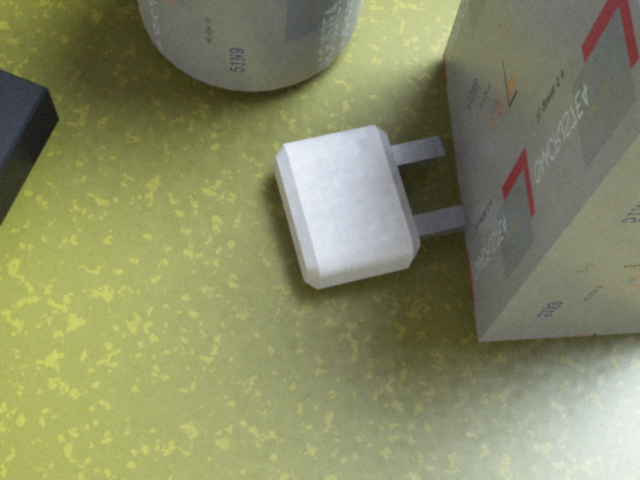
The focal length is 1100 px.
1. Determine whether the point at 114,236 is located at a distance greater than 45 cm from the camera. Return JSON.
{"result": false}
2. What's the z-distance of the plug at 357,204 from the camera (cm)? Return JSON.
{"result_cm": 29.9}
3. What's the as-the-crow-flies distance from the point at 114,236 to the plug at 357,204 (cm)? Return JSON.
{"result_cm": 7.0}
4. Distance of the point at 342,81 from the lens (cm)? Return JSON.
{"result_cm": 33.3}
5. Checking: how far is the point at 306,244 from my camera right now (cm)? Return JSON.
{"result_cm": 29.6}
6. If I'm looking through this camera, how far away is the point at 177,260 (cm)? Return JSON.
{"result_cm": 31.0}
